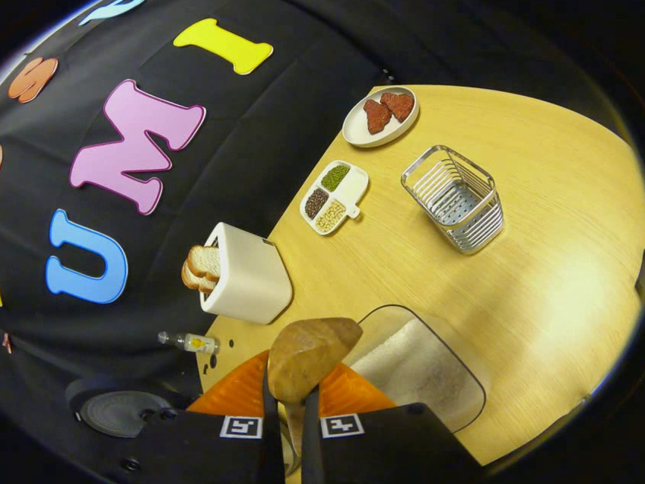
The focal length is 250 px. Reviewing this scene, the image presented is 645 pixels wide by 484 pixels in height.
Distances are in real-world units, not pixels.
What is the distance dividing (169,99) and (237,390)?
0.712m

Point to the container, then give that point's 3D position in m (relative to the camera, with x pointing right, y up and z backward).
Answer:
[420, 367], at (0.126, -0.172, -0.247)

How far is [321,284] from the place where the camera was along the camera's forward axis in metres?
0.439

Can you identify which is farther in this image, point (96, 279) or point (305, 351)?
point (96, 279)

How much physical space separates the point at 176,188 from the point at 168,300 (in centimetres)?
41.9

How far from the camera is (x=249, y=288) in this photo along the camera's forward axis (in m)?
0.411

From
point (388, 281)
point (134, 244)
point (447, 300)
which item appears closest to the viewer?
point (447, 300)

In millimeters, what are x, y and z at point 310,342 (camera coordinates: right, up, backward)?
(-4, -46, -92)

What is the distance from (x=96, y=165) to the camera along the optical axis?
40.4 centimetres

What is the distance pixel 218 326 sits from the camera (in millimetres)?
679

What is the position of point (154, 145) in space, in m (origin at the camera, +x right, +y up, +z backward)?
(-0.423, 0.290, -0.475)

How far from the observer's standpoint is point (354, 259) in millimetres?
407

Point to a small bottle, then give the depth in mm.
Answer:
[189, 341], 562 mm

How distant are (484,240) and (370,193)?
236 mm

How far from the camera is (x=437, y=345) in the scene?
247mm

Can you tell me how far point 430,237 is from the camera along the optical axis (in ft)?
1.054

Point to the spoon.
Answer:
(311,352)

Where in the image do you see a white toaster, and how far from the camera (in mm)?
[245,275], 405 mm

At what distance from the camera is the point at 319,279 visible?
448mm

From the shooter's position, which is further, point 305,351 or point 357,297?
point 357,297

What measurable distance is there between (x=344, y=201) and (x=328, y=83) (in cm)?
51.8

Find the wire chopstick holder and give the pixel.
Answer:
(455,199)
